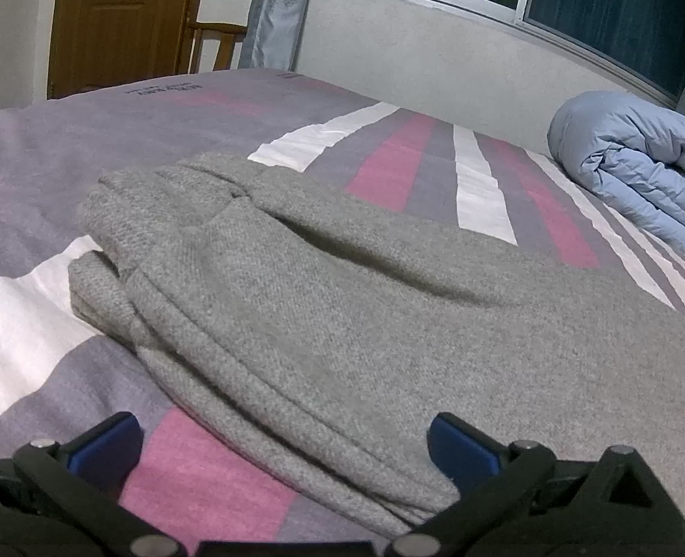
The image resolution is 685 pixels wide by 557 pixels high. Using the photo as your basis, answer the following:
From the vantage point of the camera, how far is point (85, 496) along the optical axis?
0.06 meters

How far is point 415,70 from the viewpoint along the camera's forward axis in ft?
5.00

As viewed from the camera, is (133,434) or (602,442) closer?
(133,434)

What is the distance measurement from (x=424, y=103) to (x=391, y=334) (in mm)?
1561

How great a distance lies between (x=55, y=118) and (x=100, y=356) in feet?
1.25

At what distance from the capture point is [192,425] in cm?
13.0

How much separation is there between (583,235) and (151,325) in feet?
1.59

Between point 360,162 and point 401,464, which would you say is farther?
point 360,162

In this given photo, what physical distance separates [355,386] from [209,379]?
0.05m

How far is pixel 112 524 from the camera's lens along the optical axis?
5.7 centimetres

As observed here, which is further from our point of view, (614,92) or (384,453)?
(614,92)

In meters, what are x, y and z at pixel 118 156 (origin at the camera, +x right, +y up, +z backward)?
(-0.180, 0.105, -0.324)

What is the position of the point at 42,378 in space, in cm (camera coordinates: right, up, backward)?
(-10.2, -3.3, -12.5)

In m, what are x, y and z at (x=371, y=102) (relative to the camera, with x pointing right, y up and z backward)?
(0.077, 0.422, -1.011)

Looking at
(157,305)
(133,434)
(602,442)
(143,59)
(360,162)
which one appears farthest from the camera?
(143,59)

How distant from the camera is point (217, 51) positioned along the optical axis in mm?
1544

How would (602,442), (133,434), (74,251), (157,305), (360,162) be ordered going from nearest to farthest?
(133,434)
(157,305)
(602,442)
(74,251)
(360,162)

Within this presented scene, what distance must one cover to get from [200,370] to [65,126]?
14.73 inches

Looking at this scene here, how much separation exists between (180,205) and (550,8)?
1.83 meters

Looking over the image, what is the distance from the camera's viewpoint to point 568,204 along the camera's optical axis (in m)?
0.60

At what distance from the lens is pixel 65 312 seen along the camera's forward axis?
158 millimetres

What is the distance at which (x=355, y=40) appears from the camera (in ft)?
4.96

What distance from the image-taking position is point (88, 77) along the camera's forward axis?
5.310 ft
